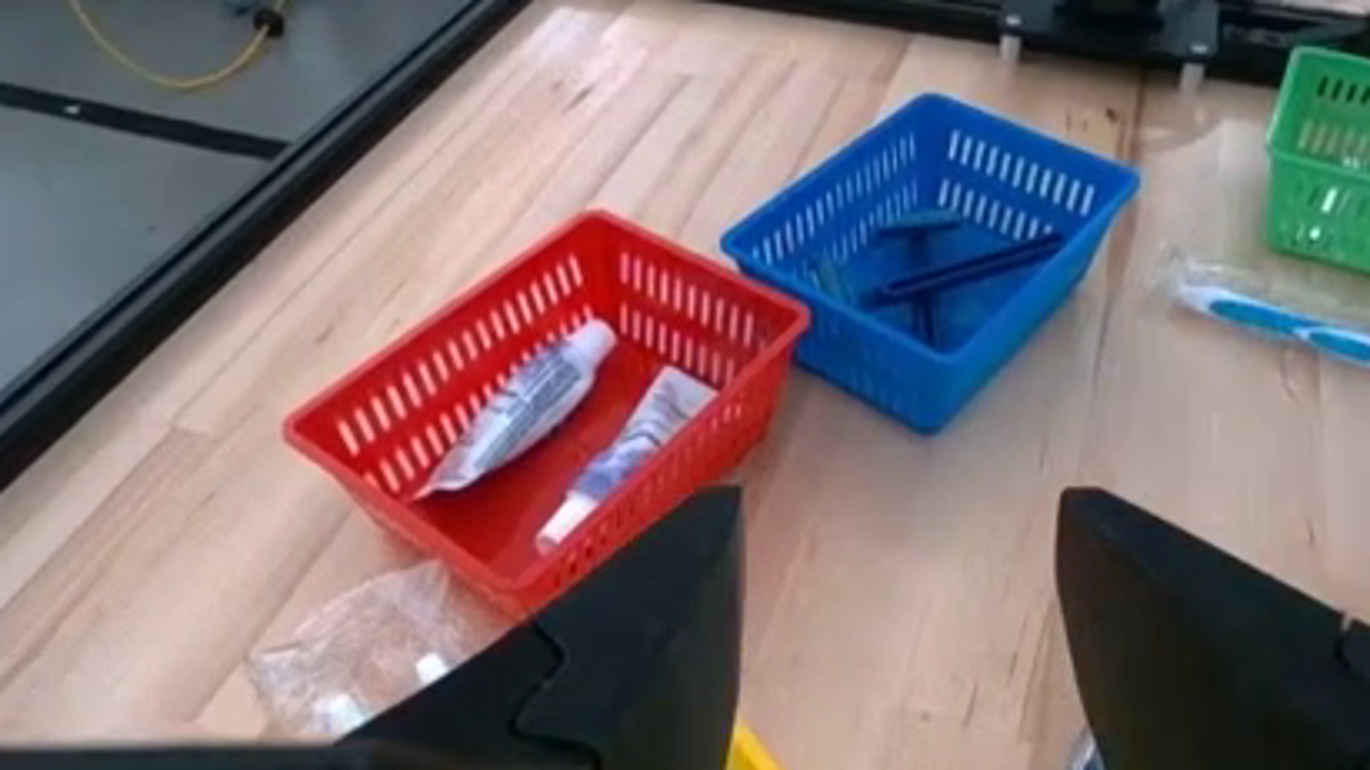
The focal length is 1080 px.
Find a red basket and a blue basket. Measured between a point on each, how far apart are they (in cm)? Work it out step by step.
Red basket: pixel (701, 318), depth ≈ 41.9 cm
Blue basket: pixel (945, 158), depth ≈ 50.6 cm
Gap in the image plane ≈ 13.1 cm
Depth gap = 50.6 - 41.9 = 8.7 cm
Total distance = √(gap in the image plane² + depth gap²) = √(13.1² + 8.7²) = 15.7 cm
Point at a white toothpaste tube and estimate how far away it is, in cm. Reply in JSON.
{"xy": [545, 391], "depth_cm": 40.4}
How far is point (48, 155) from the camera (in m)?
2.02
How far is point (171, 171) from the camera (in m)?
1.99
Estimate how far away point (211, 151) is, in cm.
203.9
